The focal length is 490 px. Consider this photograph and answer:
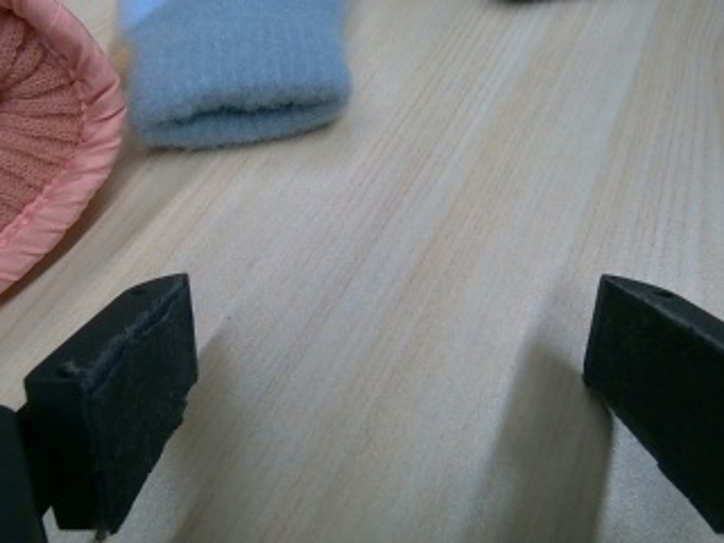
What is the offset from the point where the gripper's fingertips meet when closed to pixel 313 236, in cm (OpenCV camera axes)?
(-1.8, -1.6, 0.5)

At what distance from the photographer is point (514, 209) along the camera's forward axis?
0.407 ft

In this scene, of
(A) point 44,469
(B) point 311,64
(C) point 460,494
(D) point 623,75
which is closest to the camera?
(A) point 44,469

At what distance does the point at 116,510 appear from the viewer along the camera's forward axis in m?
0.06

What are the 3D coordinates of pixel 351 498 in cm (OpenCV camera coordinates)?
(-0.2, 4.3, 9.2)

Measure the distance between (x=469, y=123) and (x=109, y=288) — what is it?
0.335 ft

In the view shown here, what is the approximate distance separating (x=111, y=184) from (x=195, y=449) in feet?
0.23

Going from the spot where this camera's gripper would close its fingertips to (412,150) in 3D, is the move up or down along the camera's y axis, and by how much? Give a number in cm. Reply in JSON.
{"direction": "up", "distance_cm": 4.0}

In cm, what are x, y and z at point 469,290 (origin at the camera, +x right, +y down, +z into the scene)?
(2.5, 0.4, 11.3)

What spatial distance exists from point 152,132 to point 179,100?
0.01 m

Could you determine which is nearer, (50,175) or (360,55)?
(50,175)

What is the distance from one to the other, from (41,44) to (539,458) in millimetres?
129

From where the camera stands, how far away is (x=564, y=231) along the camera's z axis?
12.1 cm

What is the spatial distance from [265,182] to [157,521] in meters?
0.08

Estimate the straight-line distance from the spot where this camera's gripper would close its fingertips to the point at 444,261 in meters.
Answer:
0.02

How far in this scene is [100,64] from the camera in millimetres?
99

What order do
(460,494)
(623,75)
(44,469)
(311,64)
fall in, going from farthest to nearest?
1. (623,75)
2. (311,64)
3. (460,494)
4. (44,469)

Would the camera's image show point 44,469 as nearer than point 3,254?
Yes

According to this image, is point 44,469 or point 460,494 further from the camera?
point 460,494

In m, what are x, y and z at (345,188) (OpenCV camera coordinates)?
(-0.004, -0.021, 0.126)

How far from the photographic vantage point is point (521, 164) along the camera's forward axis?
0.13 metres

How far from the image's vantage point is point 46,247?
0.10 m

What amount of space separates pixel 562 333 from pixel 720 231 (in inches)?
2.04

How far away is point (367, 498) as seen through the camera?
0.303ft

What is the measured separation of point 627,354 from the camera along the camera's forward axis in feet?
0.27

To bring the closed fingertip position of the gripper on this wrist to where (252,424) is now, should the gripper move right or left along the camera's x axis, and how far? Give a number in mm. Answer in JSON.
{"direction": "left", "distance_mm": 28}

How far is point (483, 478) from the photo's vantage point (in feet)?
0.31
